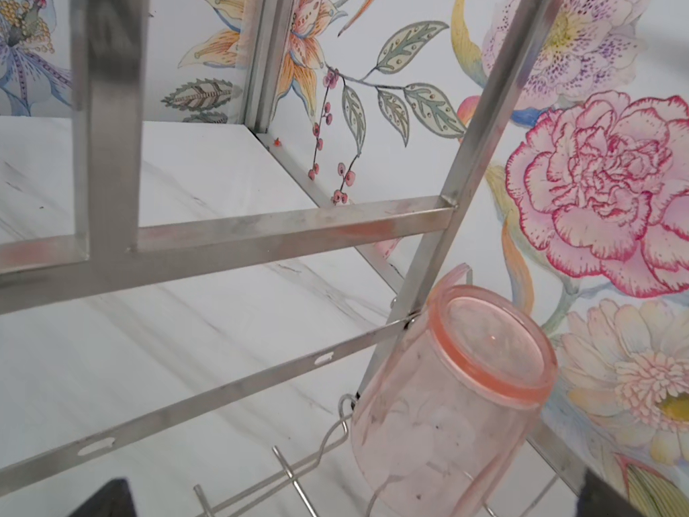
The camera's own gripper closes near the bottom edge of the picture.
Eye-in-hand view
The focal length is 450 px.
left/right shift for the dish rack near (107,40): Left 1.9 inches
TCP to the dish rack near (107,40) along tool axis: 1.6 inches
